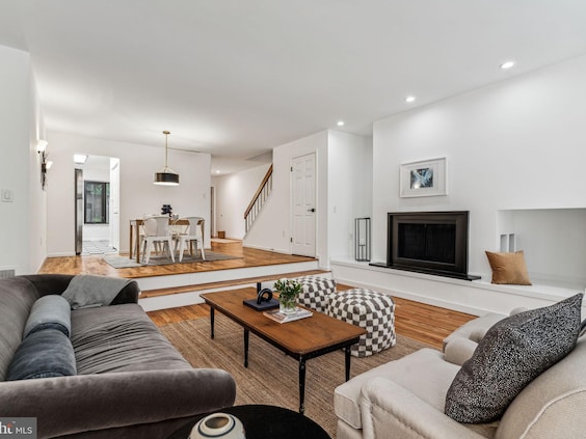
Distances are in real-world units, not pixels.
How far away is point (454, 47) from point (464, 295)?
2842mm

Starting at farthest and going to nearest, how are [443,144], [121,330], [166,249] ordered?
[166,249] > [443,144] > [121,330]

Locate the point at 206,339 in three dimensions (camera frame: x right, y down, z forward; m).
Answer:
(-0.84, 1.17, 2.97)

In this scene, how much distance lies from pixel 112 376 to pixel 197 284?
3.56m

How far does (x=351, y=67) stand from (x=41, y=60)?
10.9ft

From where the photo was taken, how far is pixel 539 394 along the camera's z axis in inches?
30.5

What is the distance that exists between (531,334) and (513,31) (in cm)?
295

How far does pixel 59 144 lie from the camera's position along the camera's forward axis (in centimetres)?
619

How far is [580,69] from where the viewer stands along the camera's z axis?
3114mm

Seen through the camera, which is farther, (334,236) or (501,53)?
(334,236)

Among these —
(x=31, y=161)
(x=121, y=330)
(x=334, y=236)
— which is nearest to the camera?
(x=121, y=330)

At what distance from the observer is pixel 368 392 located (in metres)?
1.15

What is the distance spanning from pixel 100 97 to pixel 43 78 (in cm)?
63

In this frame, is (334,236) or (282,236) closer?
(334,236)

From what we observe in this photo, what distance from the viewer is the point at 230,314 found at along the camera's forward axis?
94.7 inches

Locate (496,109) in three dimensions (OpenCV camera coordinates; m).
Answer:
(2.50, -1.35, 3.71)

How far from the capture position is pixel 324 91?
4.02m

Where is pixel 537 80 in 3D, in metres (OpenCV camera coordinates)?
(2.75, -1.56, 3.38)

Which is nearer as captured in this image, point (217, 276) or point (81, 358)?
point (81, 358)

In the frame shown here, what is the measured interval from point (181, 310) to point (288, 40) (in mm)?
3344

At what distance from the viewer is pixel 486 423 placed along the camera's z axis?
38.7 inches

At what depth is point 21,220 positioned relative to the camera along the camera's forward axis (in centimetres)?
320

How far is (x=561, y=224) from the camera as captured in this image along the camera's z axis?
3556 millimetres
